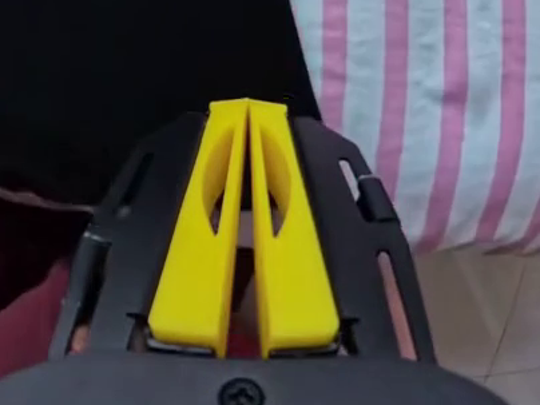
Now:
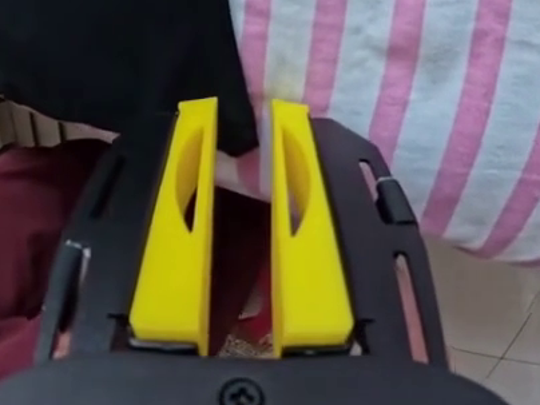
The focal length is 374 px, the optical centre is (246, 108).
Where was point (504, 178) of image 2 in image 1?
[538, 176]
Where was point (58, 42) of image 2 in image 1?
[89, 119]
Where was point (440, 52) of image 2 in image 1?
[481, 93]
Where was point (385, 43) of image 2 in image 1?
[440, 92]
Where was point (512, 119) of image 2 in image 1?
[537, 132]
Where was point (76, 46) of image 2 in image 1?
[117, 122]
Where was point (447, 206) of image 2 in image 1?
[498, 208]
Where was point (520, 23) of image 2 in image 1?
[533, 64]
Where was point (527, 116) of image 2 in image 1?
out of view
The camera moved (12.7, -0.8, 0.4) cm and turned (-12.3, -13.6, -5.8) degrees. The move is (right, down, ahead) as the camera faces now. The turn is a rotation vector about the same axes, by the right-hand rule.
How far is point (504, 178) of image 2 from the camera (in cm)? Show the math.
In image 1: (538, 176)
Lens distortion: too large to triangulate
Depth by eye: about 18.6 cm
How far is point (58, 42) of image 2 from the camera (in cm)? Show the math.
In image 1: (89, 119)
Lens distortion: too large to triangulate
Depth by eye: about 34.3 cm
